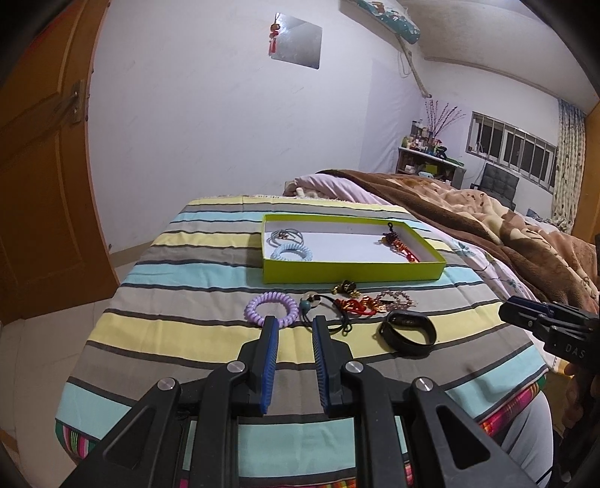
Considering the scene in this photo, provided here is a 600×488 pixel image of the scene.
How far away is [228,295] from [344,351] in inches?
7.76

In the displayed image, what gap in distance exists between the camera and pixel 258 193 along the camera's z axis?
1.494 meters

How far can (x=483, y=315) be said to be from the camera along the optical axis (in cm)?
25.4

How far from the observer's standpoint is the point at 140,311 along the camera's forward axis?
0.214 meters

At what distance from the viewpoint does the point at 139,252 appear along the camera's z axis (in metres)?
1.145

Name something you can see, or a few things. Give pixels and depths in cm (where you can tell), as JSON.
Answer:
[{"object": "striped cloth", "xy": [210, 330], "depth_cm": 21.2}, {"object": "green tray", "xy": [352, 270], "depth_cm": 28.6}, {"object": "purple coil", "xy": [270, 310]}]

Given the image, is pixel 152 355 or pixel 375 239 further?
pixel 375 239

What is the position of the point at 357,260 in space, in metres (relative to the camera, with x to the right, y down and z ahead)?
(0.093, -0.003, 0.349)

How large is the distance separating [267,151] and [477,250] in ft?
4.299

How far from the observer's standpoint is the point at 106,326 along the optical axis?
18.4cm

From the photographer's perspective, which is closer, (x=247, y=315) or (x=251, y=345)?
(x=251, y=345)

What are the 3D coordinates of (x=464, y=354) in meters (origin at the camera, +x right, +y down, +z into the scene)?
(0.193, 0.106, 0.199)

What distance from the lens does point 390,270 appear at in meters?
0.296

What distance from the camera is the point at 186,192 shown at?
1.198 m

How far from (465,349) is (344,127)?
6.157ft

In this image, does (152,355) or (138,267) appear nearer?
(152,355)

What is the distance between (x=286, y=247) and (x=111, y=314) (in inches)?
10.33

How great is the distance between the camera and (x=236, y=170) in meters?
1.321
